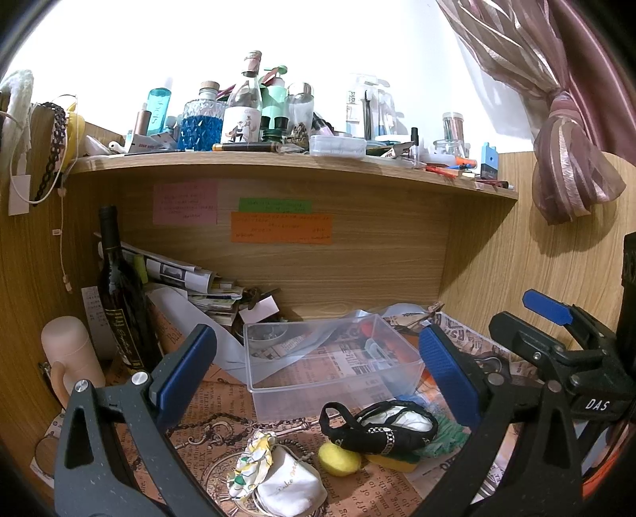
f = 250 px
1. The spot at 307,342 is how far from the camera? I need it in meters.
0.448 meters or so.
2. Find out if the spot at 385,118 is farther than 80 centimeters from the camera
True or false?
false
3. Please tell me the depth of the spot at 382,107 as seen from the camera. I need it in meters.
Estimated at 0.428 meters.
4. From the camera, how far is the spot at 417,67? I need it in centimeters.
Estimated at 46.6 centimeters.
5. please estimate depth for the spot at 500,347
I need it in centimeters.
Close to 37.1 centimeters.
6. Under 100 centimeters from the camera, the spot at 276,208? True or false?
true
